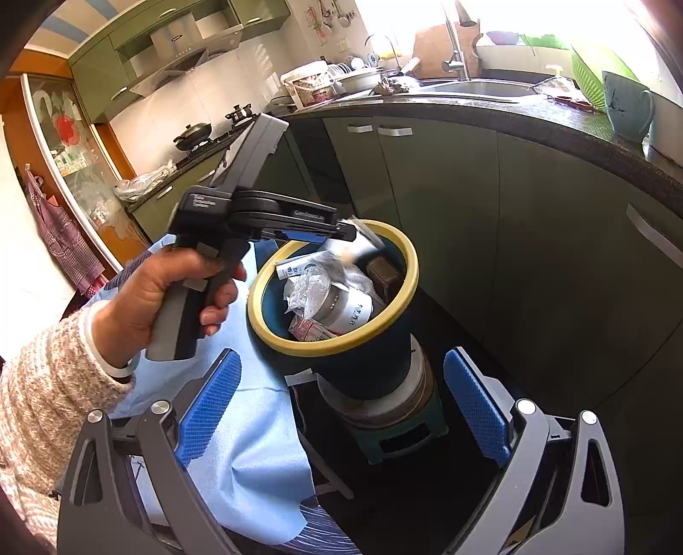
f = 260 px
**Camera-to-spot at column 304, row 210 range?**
about 195 mm

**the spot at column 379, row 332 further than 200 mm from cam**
yes

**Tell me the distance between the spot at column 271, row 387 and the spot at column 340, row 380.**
about 151 mm

